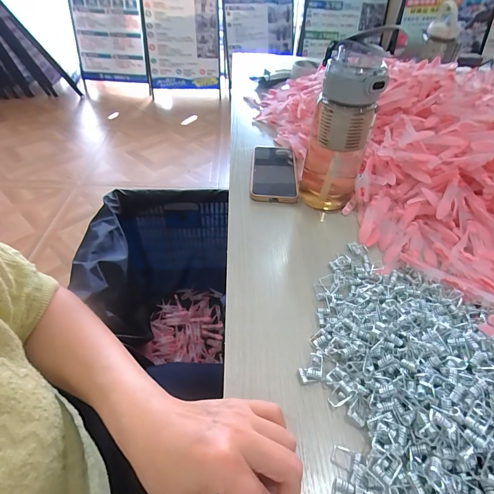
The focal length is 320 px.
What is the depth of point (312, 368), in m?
0.30
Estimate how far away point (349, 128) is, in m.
0.40
